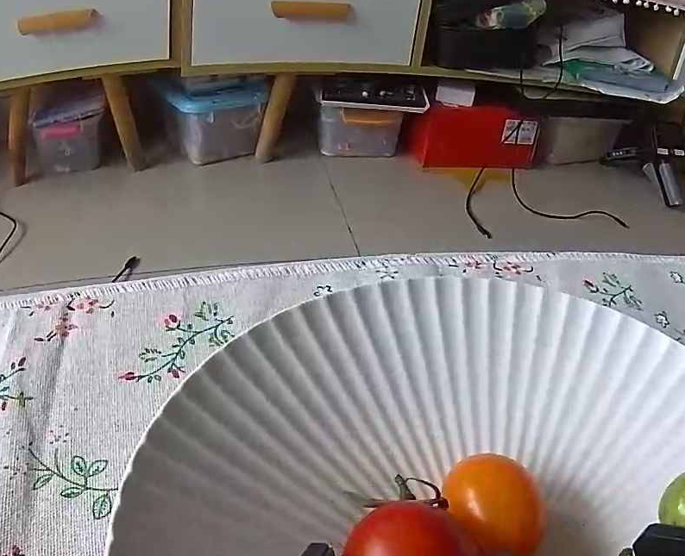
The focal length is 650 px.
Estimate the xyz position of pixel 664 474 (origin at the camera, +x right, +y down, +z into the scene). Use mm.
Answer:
(105, 61, 183)

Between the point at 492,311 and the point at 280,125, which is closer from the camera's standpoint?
the point at 492,311

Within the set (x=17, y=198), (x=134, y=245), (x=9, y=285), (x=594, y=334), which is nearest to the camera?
(x=594, y=334)

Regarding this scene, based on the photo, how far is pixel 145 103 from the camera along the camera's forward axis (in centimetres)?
106.3

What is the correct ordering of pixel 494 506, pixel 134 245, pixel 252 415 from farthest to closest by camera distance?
pixel 134 245 → pixel 252 415 → pixel 494 506

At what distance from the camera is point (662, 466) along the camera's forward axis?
0.607 feet

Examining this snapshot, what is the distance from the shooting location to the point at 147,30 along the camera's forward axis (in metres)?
0.912

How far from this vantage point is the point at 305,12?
94.6cm

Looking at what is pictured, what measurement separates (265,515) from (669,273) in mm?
266

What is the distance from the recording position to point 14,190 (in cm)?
101.3

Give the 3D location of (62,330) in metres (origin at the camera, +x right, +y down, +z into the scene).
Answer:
(-0.117, 0.017, 0.251)

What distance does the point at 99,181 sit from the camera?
1.044m

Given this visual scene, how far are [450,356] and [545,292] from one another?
0.044 m

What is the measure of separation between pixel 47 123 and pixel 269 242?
45.8 centimetres

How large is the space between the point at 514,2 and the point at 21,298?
3.134ft

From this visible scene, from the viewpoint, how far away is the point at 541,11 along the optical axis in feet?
3.246

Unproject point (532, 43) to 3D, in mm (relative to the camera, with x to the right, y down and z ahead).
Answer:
(317, -426, 1048)

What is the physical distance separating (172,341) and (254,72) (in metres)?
0.833

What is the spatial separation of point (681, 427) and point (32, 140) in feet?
3.631

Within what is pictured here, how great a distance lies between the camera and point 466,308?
222 millimetres

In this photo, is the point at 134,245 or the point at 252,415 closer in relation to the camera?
the point at 252,415

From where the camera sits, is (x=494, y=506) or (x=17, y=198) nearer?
(x=494, y=506)

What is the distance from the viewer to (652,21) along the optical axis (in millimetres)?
1108
